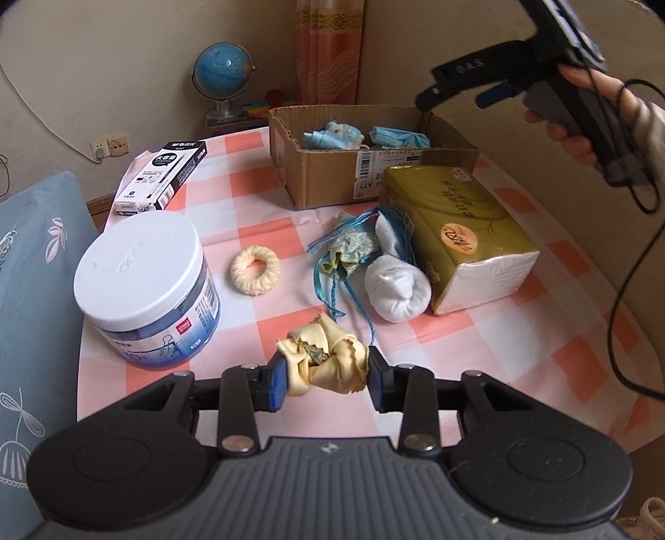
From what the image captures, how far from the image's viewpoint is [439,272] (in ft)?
0.717

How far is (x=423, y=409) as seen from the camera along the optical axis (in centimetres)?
7.4

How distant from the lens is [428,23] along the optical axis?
458mm

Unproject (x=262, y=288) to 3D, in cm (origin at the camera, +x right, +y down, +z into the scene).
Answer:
(-5.3, 0.7, 24.3)

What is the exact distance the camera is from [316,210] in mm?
321

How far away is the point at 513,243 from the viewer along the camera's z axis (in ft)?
0.709

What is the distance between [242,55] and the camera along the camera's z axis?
81.5 cm

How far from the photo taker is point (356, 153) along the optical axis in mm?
278

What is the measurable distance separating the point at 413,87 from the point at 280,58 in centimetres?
70.4

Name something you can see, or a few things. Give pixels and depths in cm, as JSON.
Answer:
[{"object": "white-lidded jar", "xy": [144, 283], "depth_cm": 16.2}, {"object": "cream scrunchie", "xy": [254, 269], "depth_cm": 26.3}, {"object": "crumpled yellow cloth", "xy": [322, 359], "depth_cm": 13.4}, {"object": "gold tissue pack", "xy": [453, 233], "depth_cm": 21.6}, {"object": "white sock roll", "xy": [397, 289], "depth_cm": 21.1}, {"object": "black-and-white carton", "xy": [162, 177], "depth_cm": 32.8}]

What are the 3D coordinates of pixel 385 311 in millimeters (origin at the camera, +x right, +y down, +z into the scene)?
(41, 23, 220)

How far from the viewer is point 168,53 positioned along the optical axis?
80.5 cm

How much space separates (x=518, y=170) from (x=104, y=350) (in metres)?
0.579

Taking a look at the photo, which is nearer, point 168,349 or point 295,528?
point 295,528

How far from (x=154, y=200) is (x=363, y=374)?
29.9cm

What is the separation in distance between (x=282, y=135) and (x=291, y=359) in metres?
0.256

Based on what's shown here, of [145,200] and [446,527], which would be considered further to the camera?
[145,200]

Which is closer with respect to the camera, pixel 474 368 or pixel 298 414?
pixel 298 414
